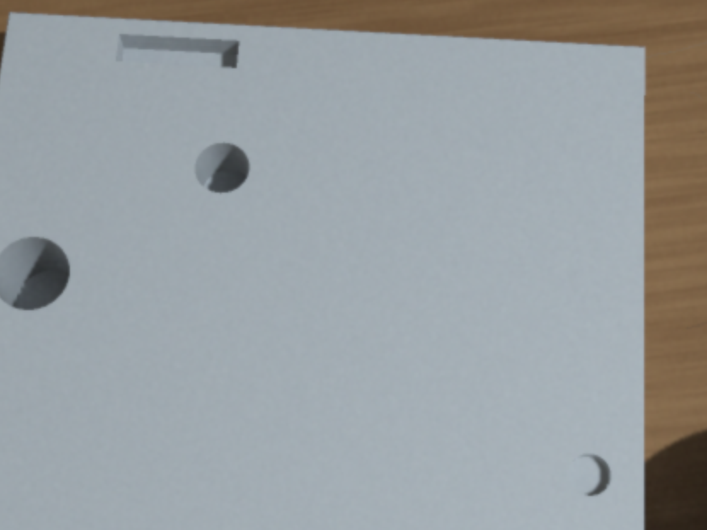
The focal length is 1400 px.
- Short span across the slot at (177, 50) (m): 0.010
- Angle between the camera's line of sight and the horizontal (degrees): 70
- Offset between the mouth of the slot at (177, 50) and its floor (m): 0.009
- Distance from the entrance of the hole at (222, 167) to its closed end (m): 0.020
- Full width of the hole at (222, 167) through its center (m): 0.017
